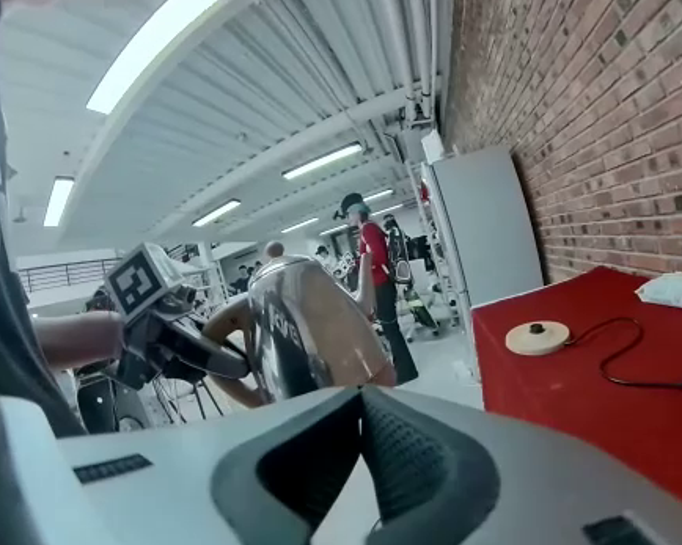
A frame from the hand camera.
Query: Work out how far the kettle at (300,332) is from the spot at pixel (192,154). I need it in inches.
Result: I get 135 inches.
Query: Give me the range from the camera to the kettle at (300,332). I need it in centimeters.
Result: Approximately 24 centimeters.
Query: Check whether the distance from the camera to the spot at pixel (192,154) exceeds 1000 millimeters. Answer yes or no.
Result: yes
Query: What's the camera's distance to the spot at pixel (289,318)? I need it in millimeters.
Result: About 243 millimeters.
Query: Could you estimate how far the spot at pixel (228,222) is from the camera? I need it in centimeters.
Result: Estimated at 436 centimeters.
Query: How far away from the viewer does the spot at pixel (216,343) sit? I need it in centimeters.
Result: Looks like 26 centimeters.
